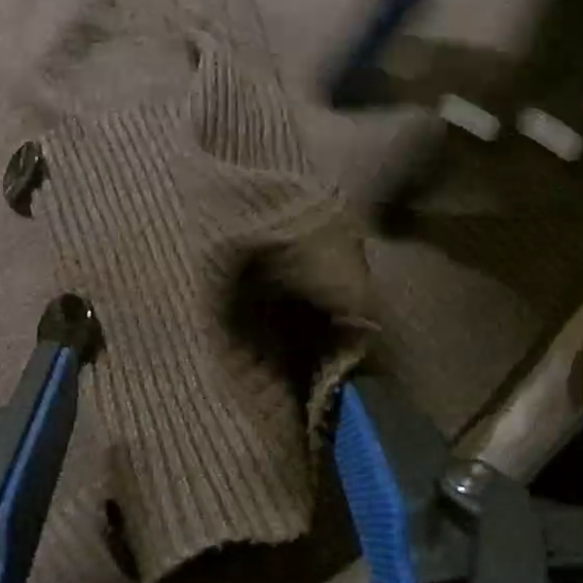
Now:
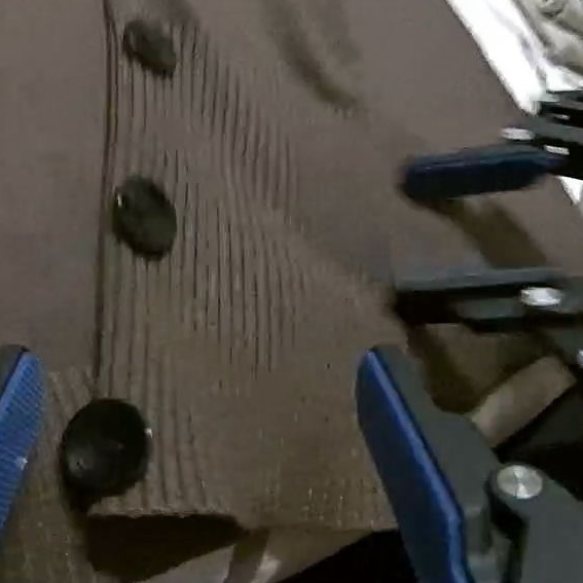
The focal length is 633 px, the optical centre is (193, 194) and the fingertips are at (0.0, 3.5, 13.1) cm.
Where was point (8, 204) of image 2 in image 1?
[10, 360]
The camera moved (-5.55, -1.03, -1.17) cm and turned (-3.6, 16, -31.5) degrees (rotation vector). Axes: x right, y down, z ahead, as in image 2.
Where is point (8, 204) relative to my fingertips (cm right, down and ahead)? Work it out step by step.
Same point in image 1: (10, 360)
Lens distortion: large, but it has little effect on this depth
With the camera's turn undone = (10, 360) rotated by (3.6, -16, 31.5) degrees = (-254, 153)
Shift in x = -254 - 8 = -262 px
Pixels from centre = -254 - 193 = -447 px
Depth = (focal length * move right - pixels from centre * move ahead) / shift = (633 * (-5.55) - (-447) * (-1.17)) / (-262) = (-3513.15 - 522.99) / (-262) = -4036.14 / (-262) = 15.4 cm
Right of the camera = (x - centre x) * depth / focal length = (8 - 193) * 15.4 / 633 = -4.5 cm
Down from the camera = (y - centre y) * depth / focal length = (204 - 194) * 15.4 / 633 = 0.2 cm
From the fingertips = (right, down, depth) - fingertips = (-4.5, 0.2, 15.4) - (0.0, 3.5, 13.1) = (-4.5, -3.3, 2.3) cm
Between the fingers? no
